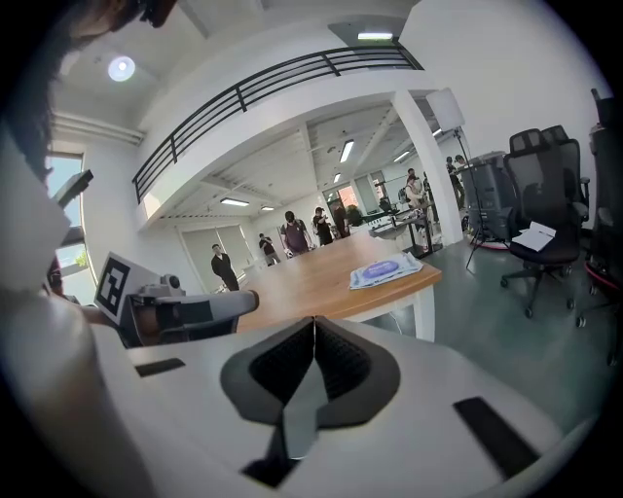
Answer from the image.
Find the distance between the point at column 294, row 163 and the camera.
11.5 feet.
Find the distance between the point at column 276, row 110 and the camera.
5.0 feet.
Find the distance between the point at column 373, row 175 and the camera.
15.0 feet.
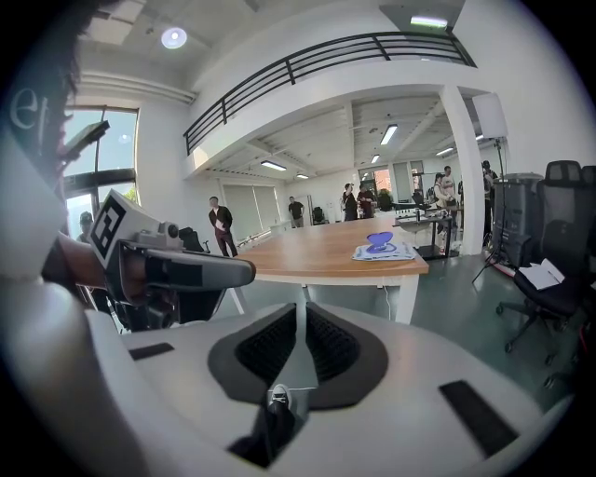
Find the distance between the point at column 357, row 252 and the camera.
1.8 feet.
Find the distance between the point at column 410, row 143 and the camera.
10.8 feet.
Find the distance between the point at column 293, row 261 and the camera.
2.1 feet.
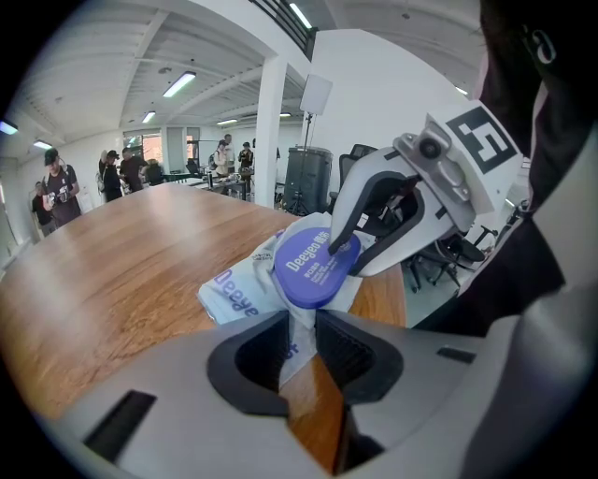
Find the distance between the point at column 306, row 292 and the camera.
0.4 feet.
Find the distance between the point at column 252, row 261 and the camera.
0.4 feet.
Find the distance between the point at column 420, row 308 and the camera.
3.3 feet.
